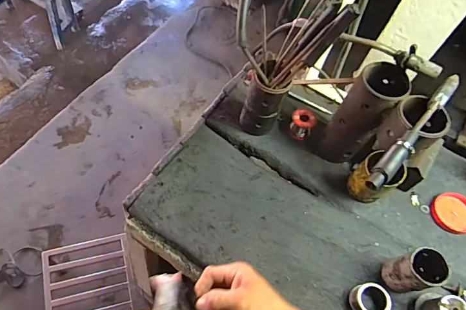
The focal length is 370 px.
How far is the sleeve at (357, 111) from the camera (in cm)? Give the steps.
Edges: (400, 66), (320, 157)
True size: about 24.6 cm
Apparent size = sqrt((400 - 320)^2 + (157 - 66)^2) = 121 px
Distance from the camera = focal length * true size / apparent size = 370 * 24.6 / 121 = 75.2 cm
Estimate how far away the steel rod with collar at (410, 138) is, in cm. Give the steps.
Edges: (459, 78), (369, 189)
True size: about 22.8 cm
Apparent size = sqrt((459 - 369)^2 + (189 - 78)^2) = 143 px
Distance from the camera = focal length * true size / apparent size = 370 * 22.8 / 143 = 59.0 cm
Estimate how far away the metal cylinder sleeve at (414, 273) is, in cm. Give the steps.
Edges: (384, 284), (445, 260)
True size: about 12.0 cm
Apparent size = sqrt((445 - 384)^2 + (284 - 260)^2) = 66 px
Distance from the camera = focal length * true size / apparent size = 370 * 12.0 / 66 = 67.3 cm
